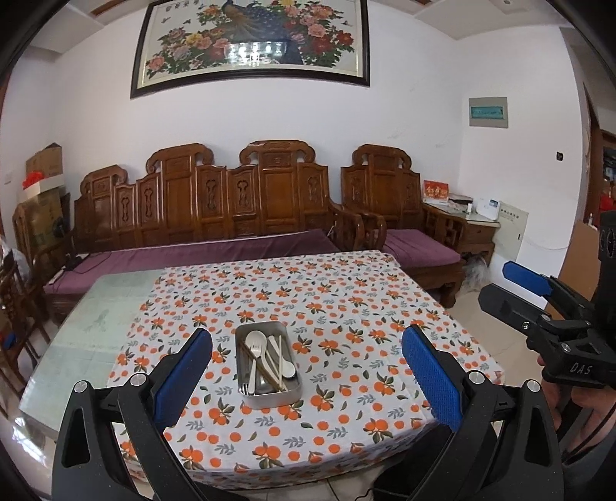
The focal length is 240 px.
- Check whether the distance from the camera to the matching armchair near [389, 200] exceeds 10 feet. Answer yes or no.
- No
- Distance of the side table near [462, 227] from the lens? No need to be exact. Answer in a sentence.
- The depth of the side table near [462, 227] is 4 feet.
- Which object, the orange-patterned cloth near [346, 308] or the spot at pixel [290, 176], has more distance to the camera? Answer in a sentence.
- Comparing the orange-patterned cloth near [346, 308] with the spot at pixel [290, 176], the object at greater depth is the spot at pixel [290, 176].
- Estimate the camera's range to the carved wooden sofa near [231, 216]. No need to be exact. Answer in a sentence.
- In this image, the depth of the carved wooden sofa near [231, 216] is roughly 5 feet.
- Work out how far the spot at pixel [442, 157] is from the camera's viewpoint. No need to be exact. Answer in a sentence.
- In this image, the depth of the spot at pixel [442, 157] is roughly 6 feet.
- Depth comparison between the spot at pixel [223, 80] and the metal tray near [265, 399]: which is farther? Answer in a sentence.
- Comparing how far the spot at pixel [223, 80] and the metal tray near [265, 399] are from the camera, the farther is the spot at pixel [223, 80].
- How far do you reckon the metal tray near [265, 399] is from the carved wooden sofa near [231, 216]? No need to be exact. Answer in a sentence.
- A straight line from the metal tray near [265, 399] to the carved wooden sofa near [231, 216] would be 4 feet long.
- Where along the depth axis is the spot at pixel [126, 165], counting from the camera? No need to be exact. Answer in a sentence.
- The camera sees the spot at pixel [126, 165] at a depth of 4 feet.
